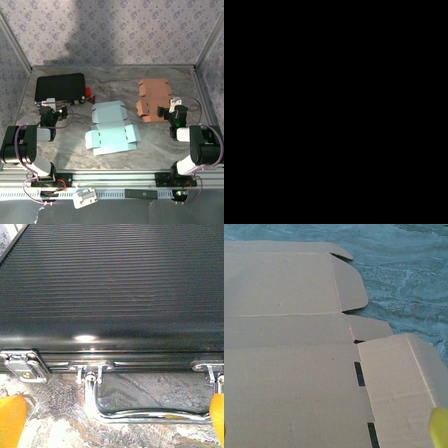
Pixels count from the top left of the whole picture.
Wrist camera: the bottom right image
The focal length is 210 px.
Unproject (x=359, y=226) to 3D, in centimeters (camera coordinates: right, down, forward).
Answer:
(3.7, -17.8, 34.6)

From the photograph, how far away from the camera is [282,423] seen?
0.417ft

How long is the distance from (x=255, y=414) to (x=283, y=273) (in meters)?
0.155

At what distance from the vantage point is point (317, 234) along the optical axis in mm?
320

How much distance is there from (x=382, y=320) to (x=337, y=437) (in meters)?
0.126

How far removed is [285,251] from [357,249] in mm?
104

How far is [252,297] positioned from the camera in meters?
0.200

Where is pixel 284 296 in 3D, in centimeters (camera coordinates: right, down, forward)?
(-5.1, -3.9, 20.6)

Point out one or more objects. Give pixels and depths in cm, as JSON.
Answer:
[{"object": "brown box", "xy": [276, 373], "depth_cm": 14.9}]

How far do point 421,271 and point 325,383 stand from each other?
0.208 meters

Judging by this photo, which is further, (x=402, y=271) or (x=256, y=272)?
(x=402, y=271)

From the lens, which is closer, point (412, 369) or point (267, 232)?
point (412, 369)

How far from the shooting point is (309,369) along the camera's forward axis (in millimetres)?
153

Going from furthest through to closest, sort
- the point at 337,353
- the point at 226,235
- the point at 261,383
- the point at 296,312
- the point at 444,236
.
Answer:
the point at 444,236, the point at 226,235, the point at 296,312, the point at 337,353, the point at 261,383

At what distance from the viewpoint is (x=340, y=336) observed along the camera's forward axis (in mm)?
178

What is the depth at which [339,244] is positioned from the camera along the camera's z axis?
305 mm

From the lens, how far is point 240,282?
212 millimetres

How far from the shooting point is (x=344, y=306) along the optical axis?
0.209 meters
